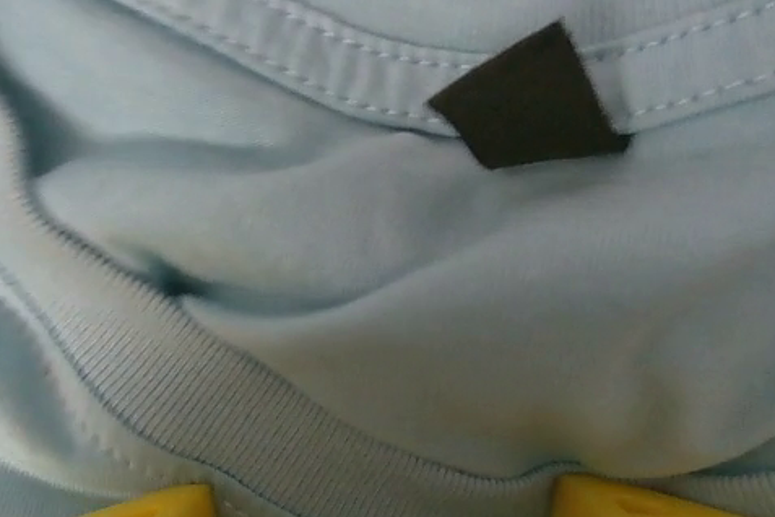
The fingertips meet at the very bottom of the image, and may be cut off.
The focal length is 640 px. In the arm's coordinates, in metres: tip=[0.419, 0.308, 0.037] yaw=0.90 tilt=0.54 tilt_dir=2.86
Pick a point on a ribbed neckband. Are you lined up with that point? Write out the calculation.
Ribbed neckband: pixel (345, 449)
Where the gripper would land: (386, 510)
Offset right in the picture: about -0.006 m
Offset up in the picture: about 0.009 m
Picture right, in the arm's axes = (cos(yaw), sin(yaw)) = (cos(0.90), sin(0.90)) = (0.622, 0.783)
Picture up, in the arm's axes = (-sin(yaw), cos(yaw)) = (-0.783, 0.622)
Move = offset right * picture right + offset up * picture up = -0.006 * (0.622, 0.783) + 0.009 * (-0.783, 0.622) = (-0.011, 0.001) m
Goal = tip + move = (0.419, 0.308) + (-0.011, 0.001) = (0.408, 0.309) m
Length of the move = sqrt((-0.011)^2 + 0.001^2) = 0.011 m
Lined up (within 0.02 m)? 0.011 < 0.02, so yes
